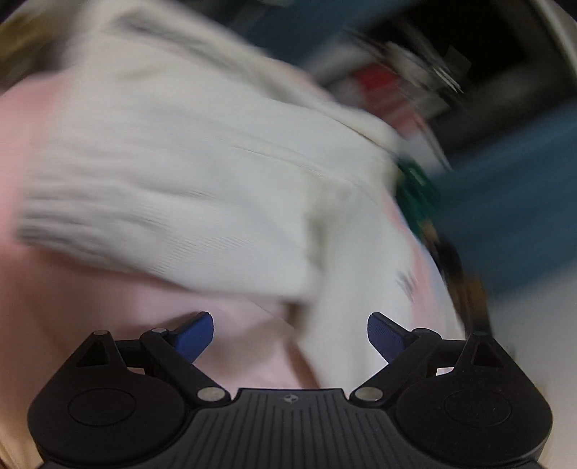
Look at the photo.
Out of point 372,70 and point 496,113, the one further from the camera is point 496,113.
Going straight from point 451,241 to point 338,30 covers one hundred sixty-nine centimetres.
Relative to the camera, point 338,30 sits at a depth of one hundred twenty-six centimetres.
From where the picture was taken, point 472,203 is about one hundred fifty-nine centimetres away.
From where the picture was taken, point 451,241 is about one hundred eighty-one centimetres away.
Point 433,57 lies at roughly one hundred forty-two centimetres from the camera.
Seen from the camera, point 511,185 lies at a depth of one hundred thirty-nine centimetres.
